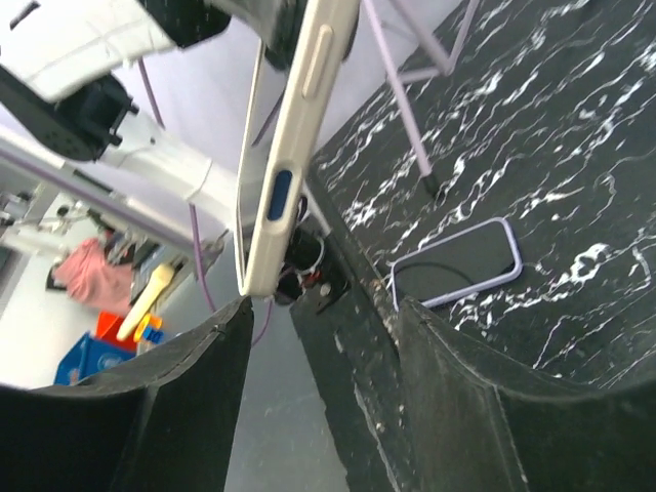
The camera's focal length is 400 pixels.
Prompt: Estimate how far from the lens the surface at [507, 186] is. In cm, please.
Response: Around 47.2 centimetres.

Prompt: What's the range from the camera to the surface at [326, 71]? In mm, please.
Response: Around 100 millimetres.

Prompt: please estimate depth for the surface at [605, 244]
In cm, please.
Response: Around 36.9 centimetres.

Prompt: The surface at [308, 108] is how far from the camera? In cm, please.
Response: Around 10.5 centimetres.

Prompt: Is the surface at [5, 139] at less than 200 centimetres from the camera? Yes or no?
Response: Yes.

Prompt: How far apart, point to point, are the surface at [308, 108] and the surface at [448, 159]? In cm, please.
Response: Around 49.2 centimetres.

